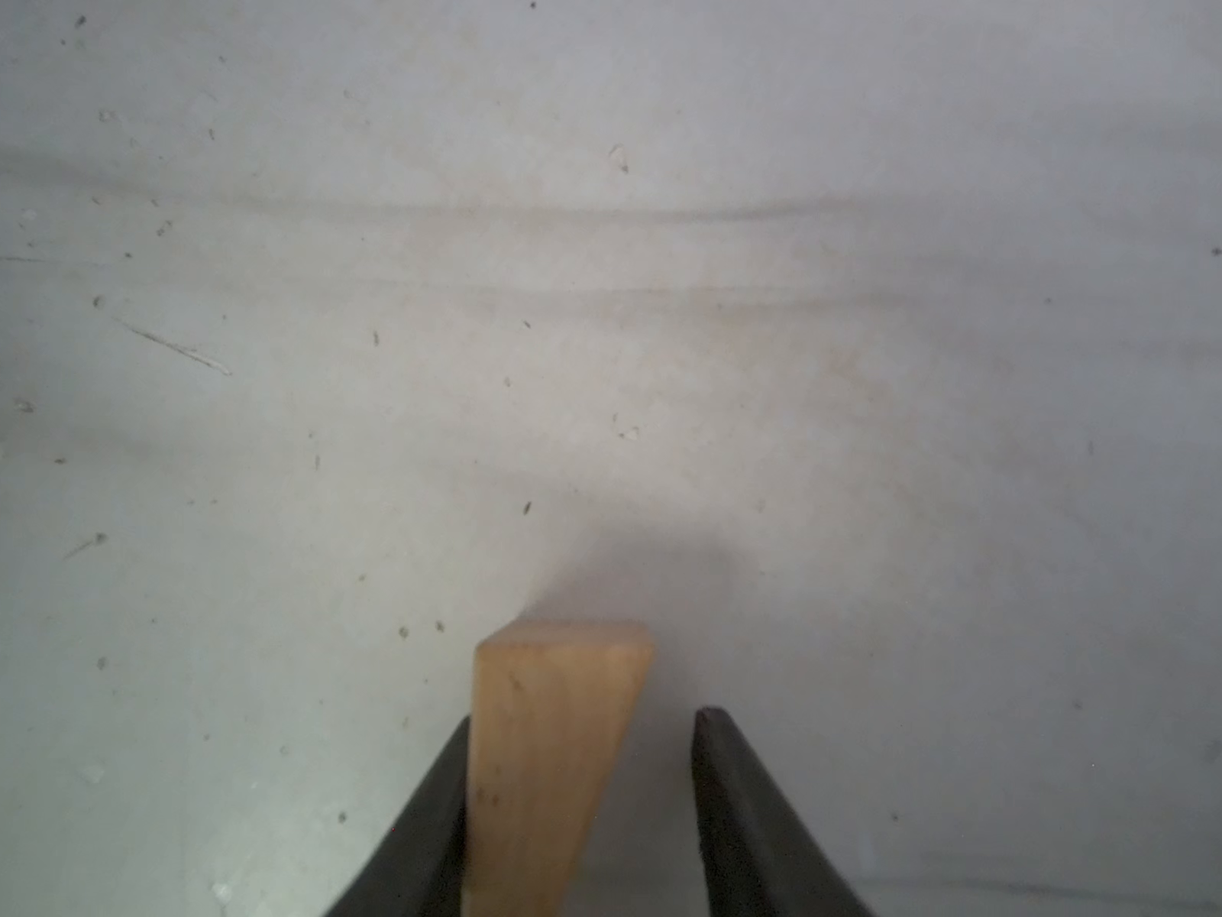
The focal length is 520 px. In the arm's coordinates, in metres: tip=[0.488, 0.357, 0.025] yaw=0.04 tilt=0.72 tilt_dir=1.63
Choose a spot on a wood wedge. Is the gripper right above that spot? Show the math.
Wood wedge: at (549, 777)
Where the gripper would land: (594, 744)
Gap right in the image ≈ -0.006 m
Gap up in the image ≈ 0.002 m
Image right, in the arm's axes = (cos(yaw), sin(yaw)) = (cos(0.04), sin(0.04)) = (0.999, 0.040)
Image up, in the arm's axes = (-sin(yaw), cos(yaw)) = (-0.040, 0.999)
Move = gap right × image right + gap up × image up = -0.006 × (0.999, 0.040) + 0.002 × (-0.040, 0.999) = (-0.006, 0.002) m
New position = tip + move = (0.488, 0.357) + (-0.006, 0.002) = (0.482, 0.359) m
Distance to move = √((-0.006)² + 0.002²) = 0.006 m
Lined up (within 0.02 m)? 0.006 < 0.02, so yes
